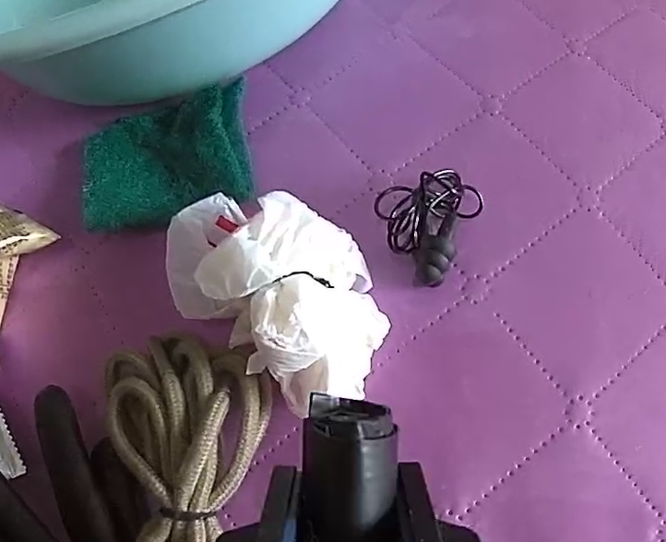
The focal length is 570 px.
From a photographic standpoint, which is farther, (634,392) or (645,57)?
(645,57)

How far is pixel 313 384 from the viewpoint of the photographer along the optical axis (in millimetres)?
172

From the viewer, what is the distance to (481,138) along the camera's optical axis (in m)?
0.228

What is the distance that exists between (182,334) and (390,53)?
15.7 centimetres

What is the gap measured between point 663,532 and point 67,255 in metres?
0.268

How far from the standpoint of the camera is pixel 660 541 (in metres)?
0.161

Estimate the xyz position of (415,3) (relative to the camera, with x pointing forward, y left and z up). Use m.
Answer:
(0.262, -0.040, 0.136)

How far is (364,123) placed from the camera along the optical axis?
238 millimetres

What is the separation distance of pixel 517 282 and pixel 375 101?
0.101 m

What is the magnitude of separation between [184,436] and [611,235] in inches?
6.87

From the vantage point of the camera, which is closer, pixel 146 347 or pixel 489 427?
pixel 489 427

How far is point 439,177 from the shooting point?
0.203 meters

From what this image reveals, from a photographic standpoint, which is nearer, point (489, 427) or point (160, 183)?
point (489, 427)

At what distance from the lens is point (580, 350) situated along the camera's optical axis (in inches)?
7.48

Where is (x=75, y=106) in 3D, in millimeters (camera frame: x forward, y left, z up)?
(266, 133, 88)

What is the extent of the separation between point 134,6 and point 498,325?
6.42 inches

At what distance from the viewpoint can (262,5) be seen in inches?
7.91

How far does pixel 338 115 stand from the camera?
241 mm

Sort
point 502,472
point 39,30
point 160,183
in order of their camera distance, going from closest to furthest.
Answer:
point 39,30, point 502,472, point 160,183

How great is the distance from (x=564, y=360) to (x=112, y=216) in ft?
0.602

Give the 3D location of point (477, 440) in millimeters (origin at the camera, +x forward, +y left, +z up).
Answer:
(184, -50, -58)

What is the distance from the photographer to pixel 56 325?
0.224 metres

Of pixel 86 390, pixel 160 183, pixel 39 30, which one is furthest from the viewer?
pixel 160 183
